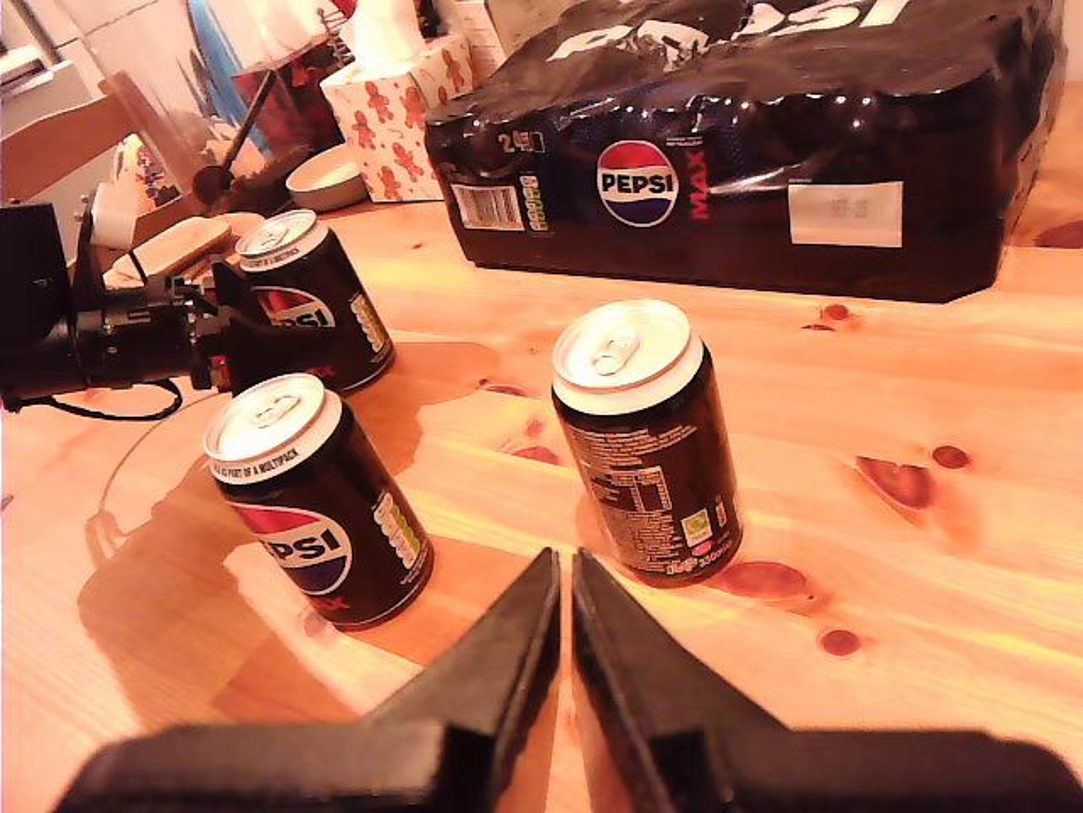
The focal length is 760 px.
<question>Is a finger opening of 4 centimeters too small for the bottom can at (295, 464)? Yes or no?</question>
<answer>Yes</answer>
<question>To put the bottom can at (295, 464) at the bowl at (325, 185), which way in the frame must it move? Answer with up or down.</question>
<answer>up</answer>
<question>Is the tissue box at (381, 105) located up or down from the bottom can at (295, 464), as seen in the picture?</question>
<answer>up</answer>
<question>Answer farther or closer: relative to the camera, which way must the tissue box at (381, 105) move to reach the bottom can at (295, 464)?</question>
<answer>closer</answer>
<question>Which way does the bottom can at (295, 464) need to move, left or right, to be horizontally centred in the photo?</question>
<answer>right</answer>
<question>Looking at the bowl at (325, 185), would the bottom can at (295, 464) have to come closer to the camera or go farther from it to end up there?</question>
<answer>farther</answer>
